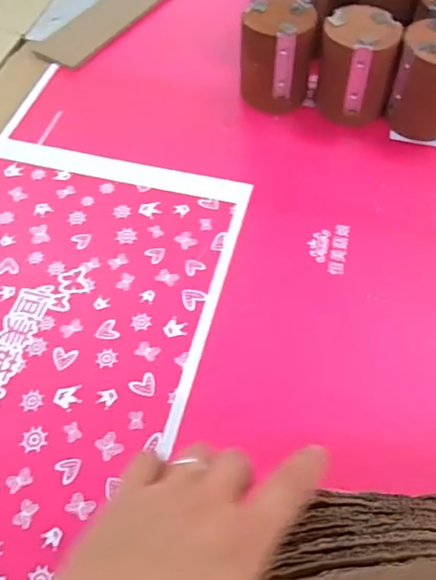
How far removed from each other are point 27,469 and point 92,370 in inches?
3.40

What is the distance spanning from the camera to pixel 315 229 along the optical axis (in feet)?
1.750

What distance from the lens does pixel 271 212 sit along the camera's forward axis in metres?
0.544

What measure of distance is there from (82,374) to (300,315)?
189mm

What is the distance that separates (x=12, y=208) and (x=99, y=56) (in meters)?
0.243

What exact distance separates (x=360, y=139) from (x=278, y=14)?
0.512 ft

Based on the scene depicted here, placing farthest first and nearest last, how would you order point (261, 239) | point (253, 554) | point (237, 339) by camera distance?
point (261, 239) → point (237, 339) → point (253, 554)

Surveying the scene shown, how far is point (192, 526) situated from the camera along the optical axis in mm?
265

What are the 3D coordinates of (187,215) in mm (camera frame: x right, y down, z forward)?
(-30, -74, 550)

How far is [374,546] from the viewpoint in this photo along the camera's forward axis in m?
0.290

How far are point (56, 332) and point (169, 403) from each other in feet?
0.389

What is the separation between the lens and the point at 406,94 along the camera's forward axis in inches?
22.08

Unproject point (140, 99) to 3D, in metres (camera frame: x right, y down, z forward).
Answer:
(-0.090, -0.222, 0.645)

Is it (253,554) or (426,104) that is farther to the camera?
(426,104)

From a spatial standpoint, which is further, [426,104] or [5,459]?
[426,104]

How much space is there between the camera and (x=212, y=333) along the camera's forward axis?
1.571 feet

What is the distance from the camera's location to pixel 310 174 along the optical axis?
56.8 centimetres

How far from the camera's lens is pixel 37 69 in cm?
66.2

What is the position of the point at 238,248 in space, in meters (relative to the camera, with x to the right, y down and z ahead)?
(0.019, -0.040, 0.526)

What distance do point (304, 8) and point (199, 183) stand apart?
0.699 ft

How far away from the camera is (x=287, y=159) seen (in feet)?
1.901

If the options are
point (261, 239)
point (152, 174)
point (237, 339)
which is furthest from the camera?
point (152, 174)

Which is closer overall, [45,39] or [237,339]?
[237,339]
